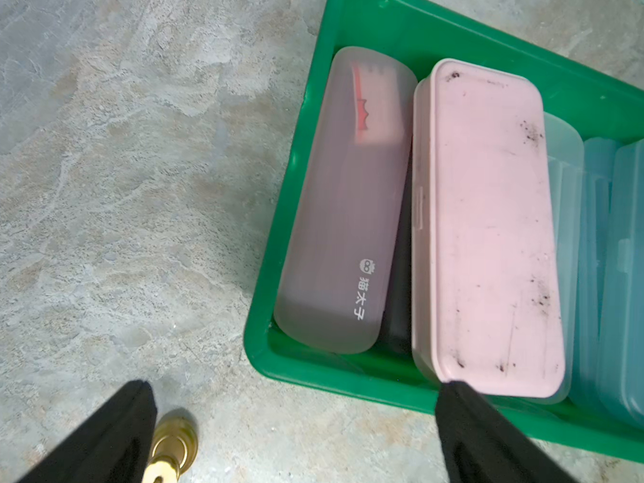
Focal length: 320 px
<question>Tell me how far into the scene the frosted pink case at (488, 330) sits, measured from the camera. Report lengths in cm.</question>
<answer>19.5 centimetres</answer>
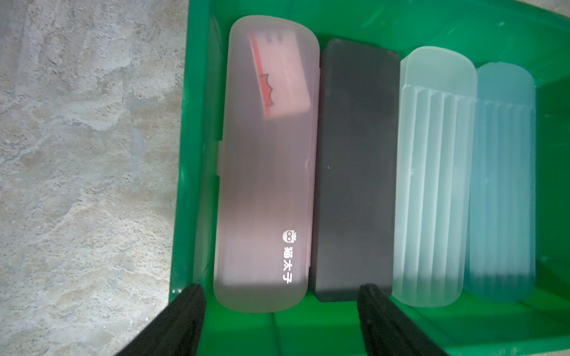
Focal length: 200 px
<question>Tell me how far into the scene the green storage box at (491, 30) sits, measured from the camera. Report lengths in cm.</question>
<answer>15.4 centimetres</answer>
